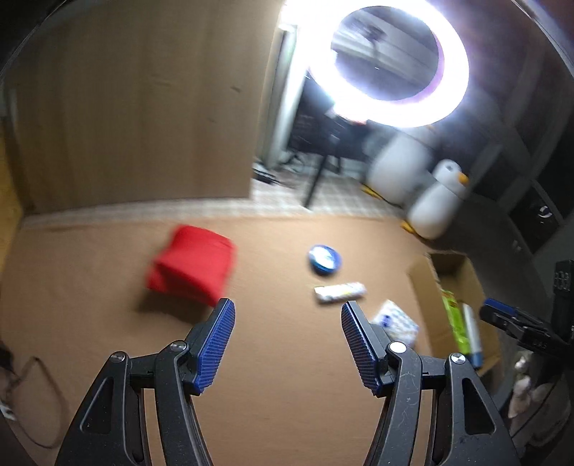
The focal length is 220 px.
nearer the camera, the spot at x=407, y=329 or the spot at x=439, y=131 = the spot at x=407, y=329
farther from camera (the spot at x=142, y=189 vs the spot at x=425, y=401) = the spot at x=142, y=189
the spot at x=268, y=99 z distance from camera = 37.7 cm
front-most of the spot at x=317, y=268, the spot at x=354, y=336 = the spot at x=354, y=336
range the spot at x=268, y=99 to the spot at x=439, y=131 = 40.2 cm
